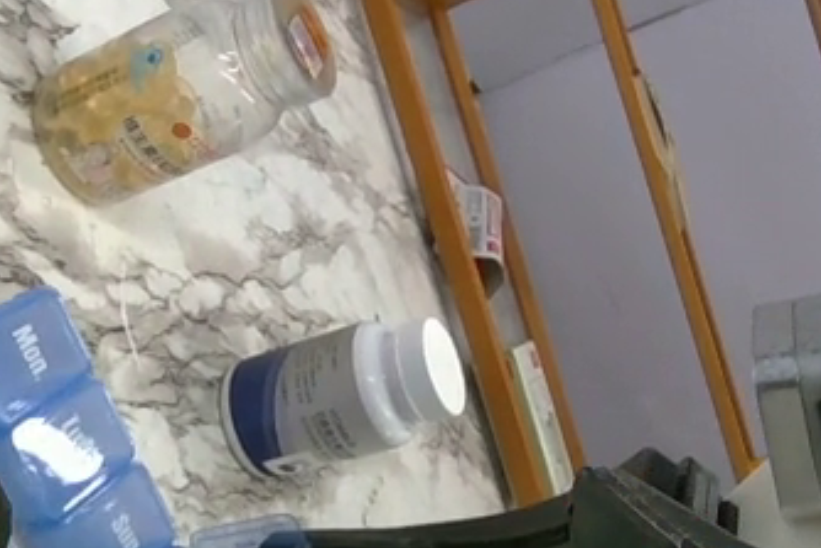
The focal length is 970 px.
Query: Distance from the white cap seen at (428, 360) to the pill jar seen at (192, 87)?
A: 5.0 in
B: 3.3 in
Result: A: 5.0 in
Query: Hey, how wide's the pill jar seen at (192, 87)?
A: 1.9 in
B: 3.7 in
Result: A: 1.9 in
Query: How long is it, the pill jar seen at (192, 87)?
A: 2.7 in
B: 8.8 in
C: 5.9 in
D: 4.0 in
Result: D: 4.0 in
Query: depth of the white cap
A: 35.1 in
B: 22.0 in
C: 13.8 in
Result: C: 13.8 in
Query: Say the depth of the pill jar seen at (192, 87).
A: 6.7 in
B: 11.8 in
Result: B: 11.8 in
